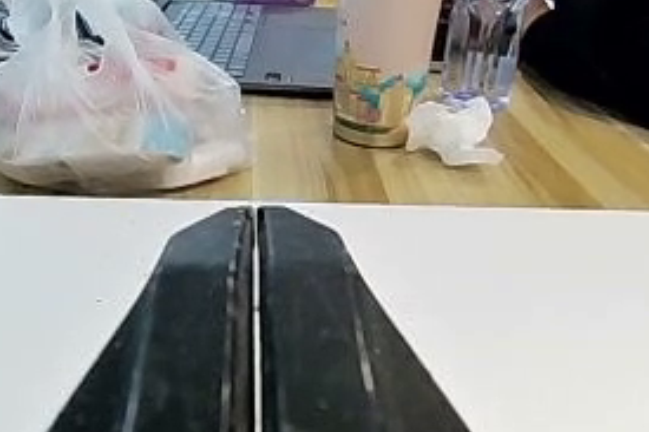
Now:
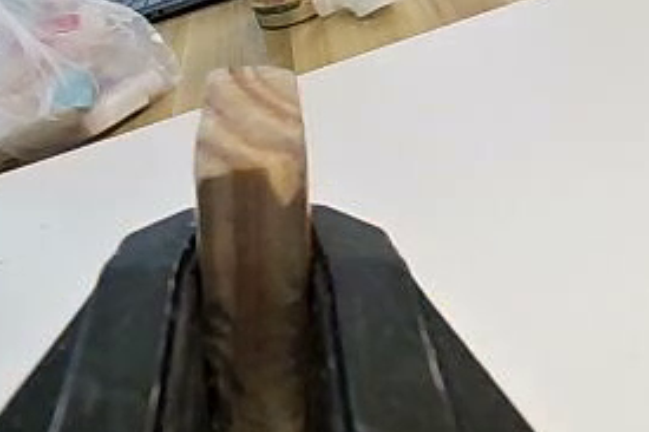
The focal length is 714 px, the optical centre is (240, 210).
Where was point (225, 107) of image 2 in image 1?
moved
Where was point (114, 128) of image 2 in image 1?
[184, 189]
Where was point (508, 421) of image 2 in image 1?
on the gripper
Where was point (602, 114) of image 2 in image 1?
out of view
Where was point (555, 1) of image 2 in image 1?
out of view
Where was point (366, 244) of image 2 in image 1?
on the gripper
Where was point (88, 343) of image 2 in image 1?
on the gripper
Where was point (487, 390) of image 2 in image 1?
on the gripper
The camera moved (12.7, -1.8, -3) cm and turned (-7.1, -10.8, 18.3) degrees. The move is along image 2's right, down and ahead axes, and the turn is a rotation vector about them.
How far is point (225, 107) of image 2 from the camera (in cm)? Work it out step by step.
In image 1: it moved, so can't triangulate
Depth by eye ≈ 8.3 cm
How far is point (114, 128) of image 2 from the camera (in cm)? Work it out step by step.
In image 1: (184, 189)
Lens distortion: small
Without the rotation = (184, 189) rotated by (7.1, 10.8, -18.3) degrees = (299, 98)
Shift in x = 299 - 114 = 185 px
Pixels from centre = 299 - 240 = 59 px
Depth = (focal length × move right - pixels from centre × move ahead) / shift = (714 × 12.7 - 59 × (-3)) / 185 = (9067.8 - (-177)) / 185 = 9244.8 / 185 = 50.0 cm
